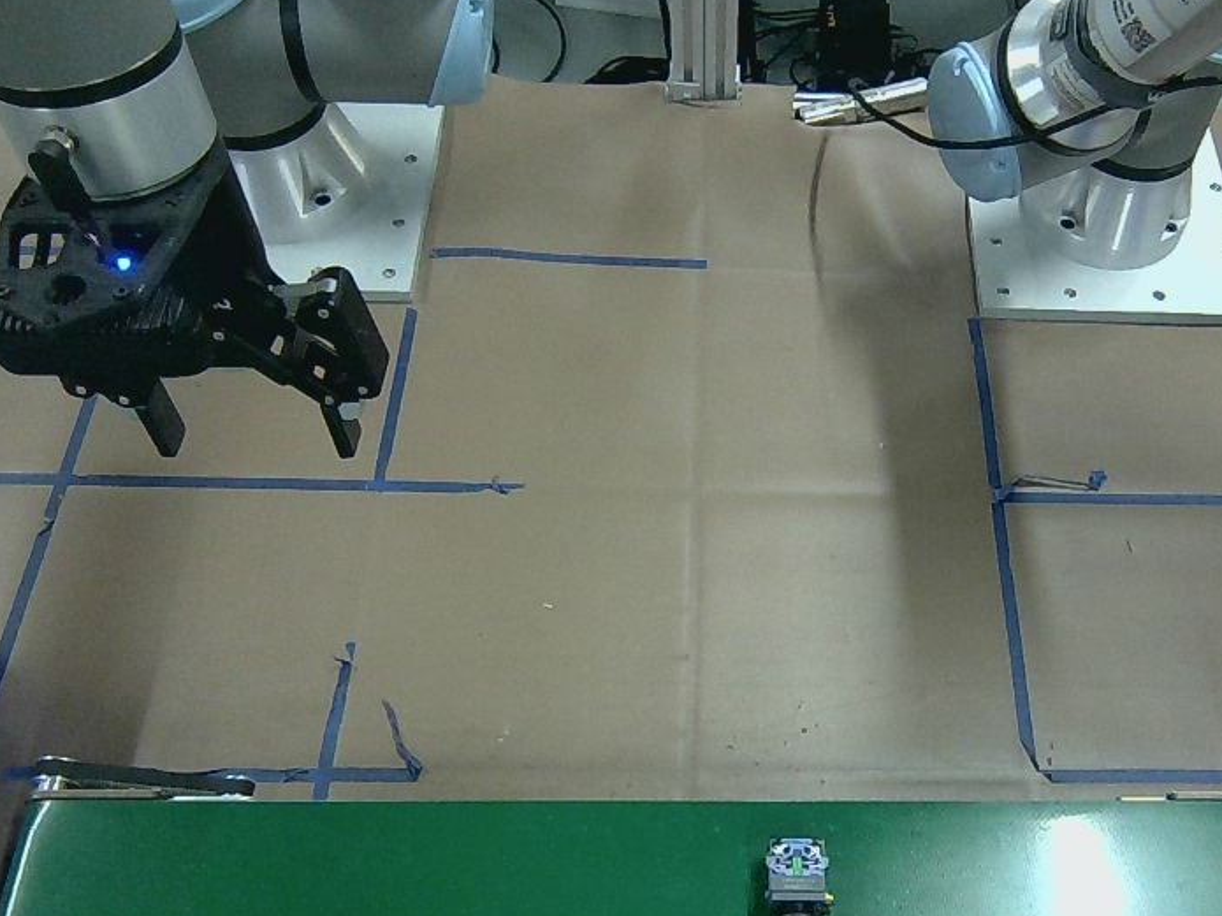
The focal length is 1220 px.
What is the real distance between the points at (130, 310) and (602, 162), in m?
0.750
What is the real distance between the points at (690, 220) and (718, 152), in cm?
9.1
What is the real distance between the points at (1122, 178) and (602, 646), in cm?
58.6
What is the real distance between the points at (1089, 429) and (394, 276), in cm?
60.6
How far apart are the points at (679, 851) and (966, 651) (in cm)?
27.9
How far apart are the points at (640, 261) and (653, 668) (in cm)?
40.4
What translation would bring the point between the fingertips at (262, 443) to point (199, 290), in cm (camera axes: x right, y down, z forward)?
2.4, -5.0, -11.9
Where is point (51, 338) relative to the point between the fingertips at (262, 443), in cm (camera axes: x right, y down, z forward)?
-0.4, -1.8, -17.6
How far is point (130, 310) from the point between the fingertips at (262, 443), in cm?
17.9
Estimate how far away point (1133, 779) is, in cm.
87.1
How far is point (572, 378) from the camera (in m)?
1.025
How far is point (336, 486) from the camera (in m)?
0.957
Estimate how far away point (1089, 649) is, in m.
0.918
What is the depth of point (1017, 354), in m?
1.057
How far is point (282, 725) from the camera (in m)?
0.859
